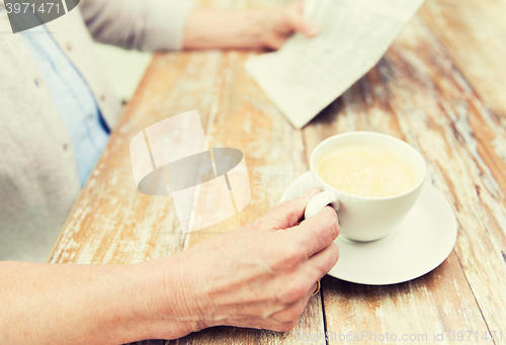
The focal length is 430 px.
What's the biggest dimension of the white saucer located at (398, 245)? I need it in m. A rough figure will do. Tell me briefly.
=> Around 0.15 metres, longest side.
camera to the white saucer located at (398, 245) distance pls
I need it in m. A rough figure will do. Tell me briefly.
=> It's 0.38 metres away.
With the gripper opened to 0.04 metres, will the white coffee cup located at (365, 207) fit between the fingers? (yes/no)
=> no
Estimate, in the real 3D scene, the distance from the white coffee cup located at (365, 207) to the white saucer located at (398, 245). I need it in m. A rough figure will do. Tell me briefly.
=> Looks like 0.07 metres.
